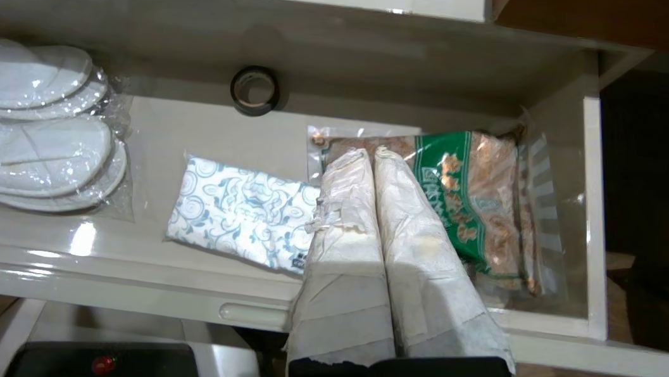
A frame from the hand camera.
Input: Is the spot at x=662, y=149 or is the spot at x=472, y=16 the farther one from the camera?
Output: the spot at x=662, y=149
Input: In terms of distance from the camera, by what margin does the spot at x=131, y=37 exceed the spot at x=595, y=171?
Output: ~10.5 cm
Input: Need to know the nearer one: the spot at x=623, y=153 or the spot at x=257, y=117.
Output: the spot at x=257, y=117
Input: I'd like the distance from the camera to the spot at x=527, y=343.
Output: ~28.8 cm
